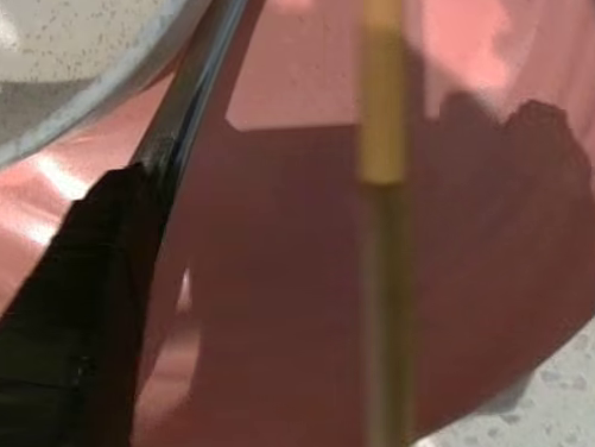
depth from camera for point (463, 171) I'd estimate 0.151 m.
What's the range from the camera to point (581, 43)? Looks like 0.144 m.
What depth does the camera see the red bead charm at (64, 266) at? I can't answer that: there isn't a red bead charm in the photo.
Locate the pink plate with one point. (492, 239)
